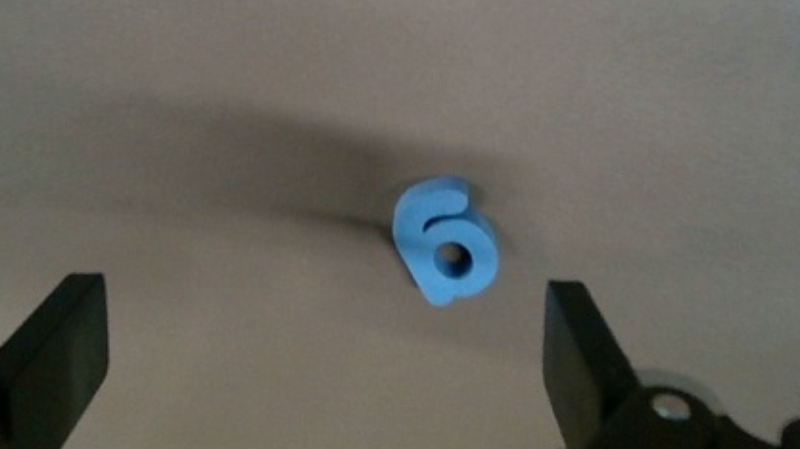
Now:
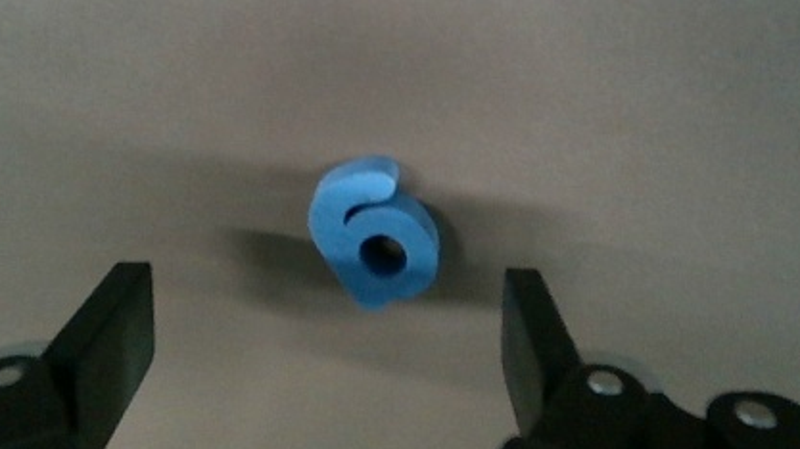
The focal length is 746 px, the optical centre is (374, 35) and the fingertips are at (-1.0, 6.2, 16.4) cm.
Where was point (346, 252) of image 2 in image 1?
[421, 253]
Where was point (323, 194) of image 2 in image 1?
[406, 206]
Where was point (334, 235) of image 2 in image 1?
[413, 239]
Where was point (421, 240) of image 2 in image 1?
[486, 248]
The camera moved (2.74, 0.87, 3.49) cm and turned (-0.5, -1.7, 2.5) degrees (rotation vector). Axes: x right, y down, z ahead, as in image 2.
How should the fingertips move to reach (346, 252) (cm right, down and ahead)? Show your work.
In image 1: (421, 253)
Lens distortion: small
With the camera's turn undone = (421, 253) rotated by (0.5, 1.7, -2.5) degrees = (452, 244)
Parallax in x = 452 − 346 = 106 px
Pixels from centre = 452 − 374 = 78 px
Depth = (focal length × move right − pixels from centre × move ahead) / parallax = (746 × 2.74 − 78 × 3.49) / 106 = (2044.04 − 272.22) / 106 = 1771.82 / 106 = 16.7 cm
Right of the camera = (x − centre x) × depth / focal length = (346 − 374) × 16.7 / 746 = -0.6 cm
Down from the camera = (y − centre y) × depth / focal length = (252 − 35) × 16.7 / 746 = 4.9 cm
Offset = (right, down, depth) − fingertips = (-0.6, 4.9, 16.7) − (-1.0, 6.2, 16.4) = (0.4, -1.3, 0.3) cm
Between the fingers? maybe
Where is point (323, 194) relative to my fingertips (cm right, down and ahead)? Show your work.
In image 1: (406, 206)
Lens distortion: small
With the camera's turn undone = (406, 206) rotated by (0.5, 1.7, -2.5) degrees = (435, 197)
Parallax in x = 435 − 323 = 112 px
Pixels from centre = 435 − 374 = 61 px
Depth = (focal length × move right − pixels from centre × move ahead) / parallax = (746 × 2.74 − 61 × 3.49) / 112 = (2044.04 − 212.89) / 112 = 1831.15 / 112 = 16.3 cm
Right of the camera = (x − centre x) × depth / focal length = (323 − 374) × 16.3 / 746 = -1.1 cm
Down from the camera = (y − centre y) × depth / focal length = (194 − 35) × 16.3 / 746 = 3.5 cm
Offset = (right, down, depth) − fingertips = (-1.1, 3.5, 16.3) − (-1.0, 6.2, 16.4) = (-0.1, -2.7, -0.1) cm
Between the fingers? no
